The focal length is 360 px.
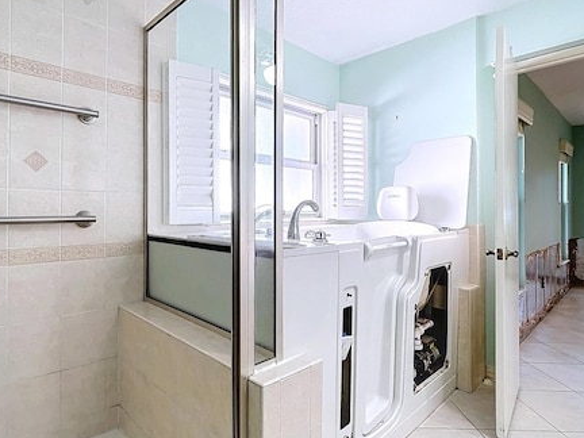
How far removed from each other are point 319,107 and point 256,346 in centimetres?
226

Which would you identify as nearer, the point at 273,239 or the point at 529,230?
the point at 273,239

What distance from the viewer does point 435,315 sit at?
7.37 feet

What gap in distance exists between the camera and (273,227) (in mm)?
1172

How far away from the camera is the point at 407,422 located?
1841mm

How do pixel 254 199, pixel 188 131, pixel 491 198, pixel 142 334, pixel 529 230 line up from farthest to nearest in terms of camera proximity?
pixel 529 230 > pixel 491 198 > pixel 188 131 > pixel 142 334 > pixel 254 199

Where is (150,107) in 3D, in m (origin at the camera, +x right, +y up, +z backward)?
(-0.74, 0.58, -1.82)

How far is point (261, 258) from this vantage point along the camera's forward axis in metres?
1.14

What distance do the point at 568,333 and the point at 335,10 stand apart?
11.2 feet

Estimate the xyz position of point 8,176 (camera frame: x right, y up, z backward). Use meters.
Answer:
(-1.17, 0.18, -1.40)

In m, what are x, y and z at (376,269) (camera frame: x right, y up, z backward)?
(0.35, -0.21, -1.58)

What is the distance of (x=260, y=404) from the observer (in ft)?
3.36

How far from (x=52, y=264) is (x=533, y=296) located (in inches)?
157

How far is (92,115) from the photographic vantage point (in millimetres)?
1586

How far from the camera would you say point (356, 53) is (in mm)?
2928

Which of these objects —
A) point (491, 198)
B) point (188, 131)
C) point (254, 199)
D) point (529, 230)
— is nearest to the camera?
point (254, 199)

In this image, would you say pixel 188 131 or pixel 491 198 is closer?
pixel 188 131

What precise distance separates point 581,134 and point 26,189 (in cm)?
707

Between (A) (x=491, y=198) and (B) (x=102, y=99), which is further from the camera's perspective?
(A) (x=491, y=198)

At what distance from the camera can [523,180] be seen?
3.41 meters

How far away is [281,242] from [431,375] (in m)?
1.46

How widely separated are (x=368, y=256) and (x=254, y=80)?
82cm

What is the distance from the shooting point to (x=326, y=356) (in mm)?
1339
